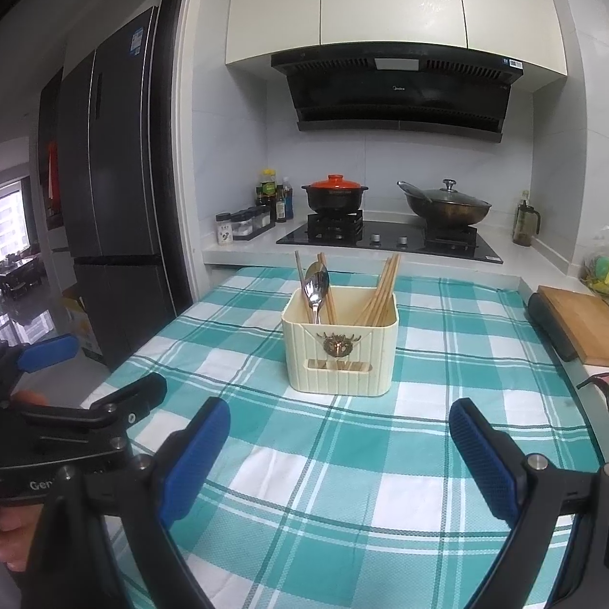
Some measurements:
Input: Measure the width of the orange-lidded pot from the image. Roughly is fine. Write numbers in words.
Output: Twenty-one centimetres
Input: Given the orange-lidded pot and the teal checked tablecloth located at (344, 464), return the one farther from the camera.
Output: The orange-lidded pot
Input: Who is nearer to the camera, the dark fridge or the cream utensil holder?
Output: The cream utensil holder
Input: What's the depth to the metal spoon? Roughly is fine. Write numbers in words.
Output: Forty-six centimetres
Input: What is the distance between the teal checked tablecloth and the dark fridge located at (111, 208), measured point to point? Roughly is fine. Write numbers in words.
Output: One hundred twenty-two centimetres
